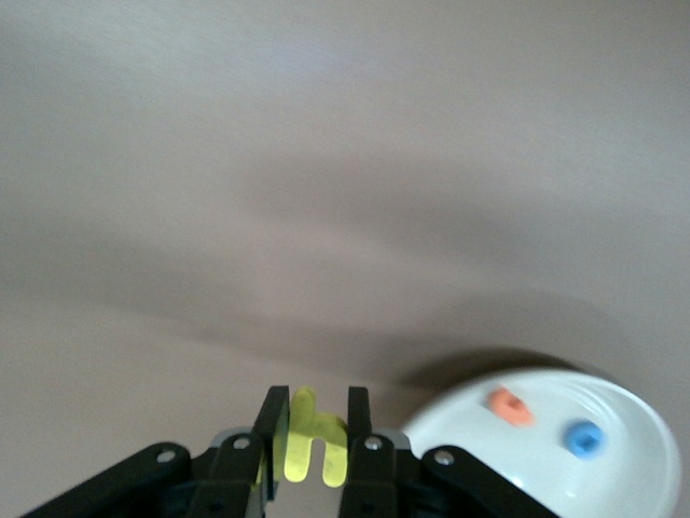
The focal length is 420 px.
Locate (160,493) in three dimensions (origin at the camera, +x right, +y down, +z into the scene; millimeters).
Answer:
(-46, 57, 101)

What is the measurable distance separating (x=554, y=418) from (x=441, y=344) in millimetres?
93

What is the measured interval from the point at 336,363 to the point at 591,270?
0.160 meters

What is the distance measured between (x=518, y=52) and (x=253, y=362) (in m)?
0.222

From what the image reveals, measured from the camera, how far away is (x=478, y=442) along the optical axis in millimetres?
271

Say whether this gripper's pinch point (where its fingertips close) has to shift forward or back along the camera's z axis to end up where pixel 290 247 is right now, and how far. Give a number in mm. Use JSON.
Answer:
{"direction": "forward", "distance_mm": 68}

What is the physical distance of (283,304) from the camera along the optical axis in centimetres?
24.3

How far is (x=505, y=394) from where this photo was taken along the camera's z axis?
0.838 ft

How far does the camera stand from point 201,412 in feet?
0.872

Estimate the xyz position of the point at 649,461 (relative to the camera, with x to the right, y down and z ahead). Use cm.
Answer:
(19.7, 13.1, 27.1)

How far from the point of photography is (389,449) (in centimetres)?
11.5

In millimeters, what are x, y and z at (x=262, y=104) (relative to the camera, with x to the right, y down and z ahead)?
(-43, -78, 208)

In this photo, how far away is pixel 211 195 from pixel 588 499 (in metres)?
0.323

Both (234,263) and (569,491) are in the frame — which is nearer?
(234,263)

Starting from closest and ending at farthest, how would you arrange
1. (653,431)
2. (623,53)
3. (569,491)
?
(623,53)
(653,431)
(569,491)

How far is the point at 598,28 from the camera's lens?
0.201m

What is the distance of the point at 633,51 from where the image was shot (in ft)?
0.671

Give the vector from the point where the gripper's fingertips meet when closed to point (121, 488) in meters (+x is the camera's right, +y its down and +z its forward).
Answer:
(-0.043, -0.006, -0.066)

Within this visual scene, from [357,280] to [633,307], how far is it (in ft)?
0.552

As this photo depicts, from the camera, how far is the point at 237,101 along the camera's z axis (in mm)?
207

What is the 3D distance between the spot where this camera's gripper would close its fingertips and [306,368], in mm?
95

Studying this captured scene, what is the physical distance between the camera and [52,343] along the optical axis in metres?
0.247

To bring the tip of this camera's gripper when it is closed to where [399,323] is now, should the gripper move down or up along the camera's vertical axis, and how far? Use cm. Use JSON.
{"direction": "up", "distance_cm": 2.3}

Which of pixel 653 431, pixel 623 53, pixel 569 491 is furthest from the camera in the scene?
pixel 569 491

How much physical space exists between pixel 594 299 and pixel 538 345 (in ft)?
0.140

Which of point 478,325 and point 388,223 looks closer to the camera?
point 388,223

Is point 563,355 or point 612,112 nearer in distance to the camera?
point 612,112
